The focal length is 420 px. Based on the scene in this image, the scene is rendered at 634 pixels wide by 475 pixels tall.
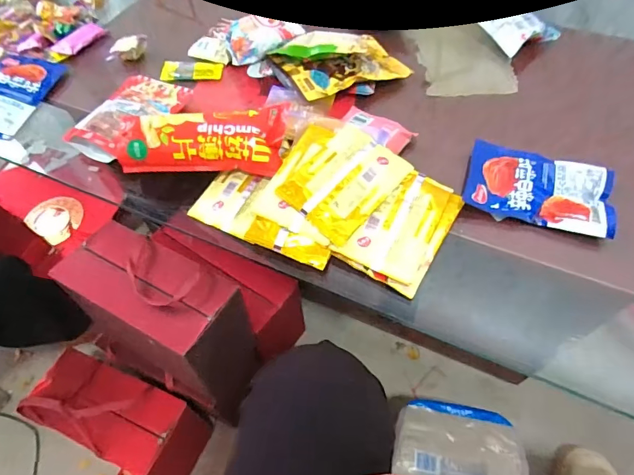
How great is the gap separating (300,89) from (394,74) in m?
0.16

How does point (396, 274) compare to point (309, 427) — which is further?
point (396, 274)

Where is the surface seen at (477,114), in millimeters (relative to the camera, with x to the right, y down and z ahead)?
(422, -322, 1106)

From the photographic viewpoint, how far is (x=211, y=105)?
2.235 ft

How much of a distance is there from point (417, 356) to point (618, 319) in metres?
0.40

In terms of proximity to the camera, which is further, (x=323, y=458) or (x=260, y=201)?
(x=260, y=201)

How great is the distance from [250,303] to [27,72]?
0.54 metres

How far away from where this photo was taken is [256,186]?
547mm

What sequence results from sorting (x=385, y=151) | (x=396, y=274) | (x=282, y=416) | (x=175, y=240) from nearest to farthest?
1. (x=282, y=416)
2. (x=396, y=274)
3. (x=385, y=151)
4. (x=175, y=240)

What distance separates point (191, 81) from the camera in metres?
0.71

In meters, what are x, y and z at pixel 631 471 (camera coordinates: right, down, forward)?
(0.590, 0.440, 0.789)

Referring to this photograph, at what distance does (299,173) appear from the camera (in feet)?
1.68

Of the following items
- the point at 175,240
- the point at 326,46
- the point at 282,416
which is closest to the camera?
the point at 282,416

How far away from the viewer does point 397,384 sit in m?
0.90

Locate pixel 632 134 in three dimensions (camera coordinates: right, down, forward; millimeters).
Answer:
(709, -232, 946)

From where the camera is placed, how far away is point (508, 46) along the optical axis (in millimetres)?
672

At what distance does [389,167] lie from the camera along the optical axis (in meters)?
0.53

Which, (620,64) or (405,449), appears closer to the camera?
(405,449)

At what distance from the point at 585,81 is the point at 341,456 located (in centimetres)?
95.6

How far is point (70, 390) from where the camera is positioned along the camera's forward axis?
0.71m

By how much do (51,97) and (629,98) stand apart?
3.750 feet

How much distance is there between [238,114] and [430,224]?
0.928 ft

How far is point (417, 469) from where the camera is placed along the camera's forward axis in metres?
0.66
